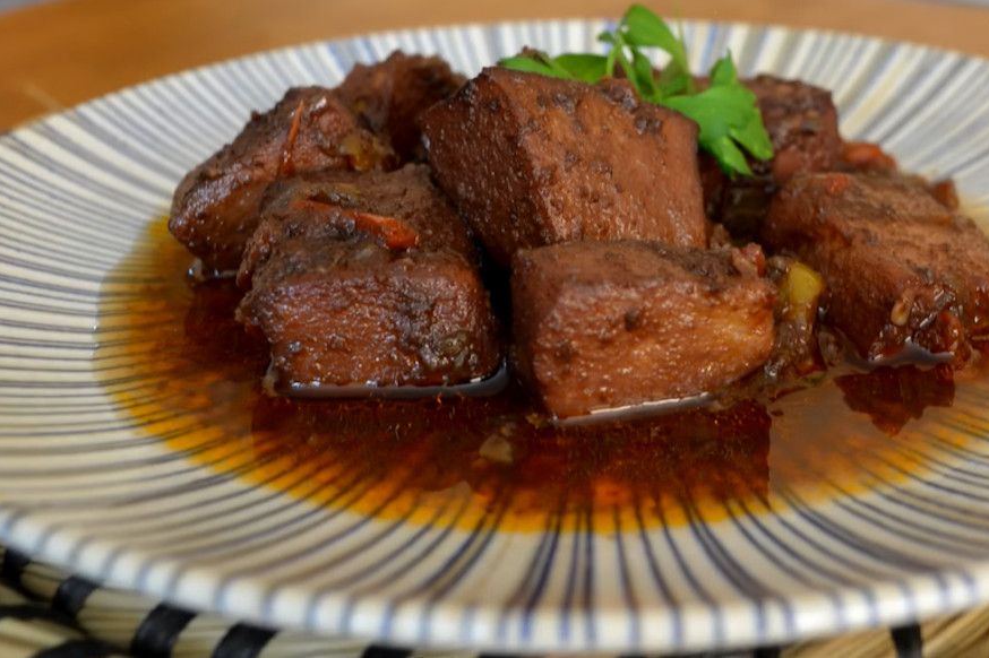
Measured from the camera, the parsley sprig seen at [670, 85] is 37.4 cm away.
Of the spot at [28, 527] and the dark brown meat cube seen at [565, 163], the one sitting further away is the dark brown meat cube seen at [565, 163].
